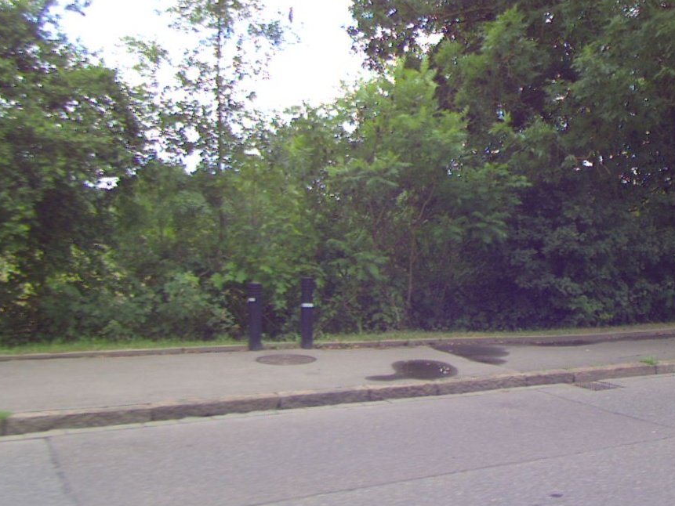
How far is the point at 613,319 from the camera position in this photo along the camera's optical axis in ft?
45.1

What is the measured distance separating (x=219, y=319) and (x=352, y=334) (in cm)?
262

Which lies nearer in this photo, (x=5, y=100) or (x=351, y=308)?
(x=5, y=100)

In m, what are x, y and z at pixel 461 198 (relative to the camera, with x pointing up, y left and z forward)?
(0.87, -2.07, 12.69)

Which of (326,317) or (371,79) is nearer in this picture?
(371,79)

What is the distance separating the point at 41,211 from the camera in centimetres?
1036

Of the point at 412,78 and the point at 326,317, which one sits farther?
the point at 326,317

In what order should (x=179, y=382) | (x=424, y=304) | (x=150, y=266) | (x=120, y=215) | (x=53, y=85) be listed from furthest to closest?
(x=424, y=304), (x=150, y=266), (x=120, y=215), (x=53, y=85), (x=179, y=382)

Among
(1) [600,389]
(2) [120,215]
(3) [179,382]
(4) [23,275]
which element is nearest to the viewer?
(3) [179,382]

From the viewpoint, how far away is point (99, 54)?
10.6m

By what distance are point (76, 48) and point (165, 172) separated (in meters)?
1.88

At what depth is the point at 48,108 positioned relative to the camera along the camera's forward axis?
9.74 metres

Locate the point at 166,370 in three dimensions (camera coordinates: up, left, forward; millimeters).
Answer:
(-1167, 1734, 8150)

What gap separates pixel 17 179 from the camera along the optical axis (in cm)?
903

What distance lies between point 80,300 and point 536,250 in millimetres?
7679

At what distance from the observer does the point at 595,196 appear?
14.8m

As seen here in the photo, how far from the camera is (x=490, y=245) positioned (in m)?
13.4

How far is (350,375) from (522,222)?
6.45 meters

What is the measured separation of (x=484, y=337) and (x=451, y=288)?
3693 millimetres

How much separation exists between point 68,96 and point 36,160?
4.92 ft

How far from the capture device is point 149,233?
37.5 feet

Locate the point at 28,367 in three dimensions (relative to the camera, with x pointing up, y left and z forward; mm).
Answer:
(-1094, 3028, 7977)

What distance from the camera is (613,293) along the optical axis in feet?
46.6
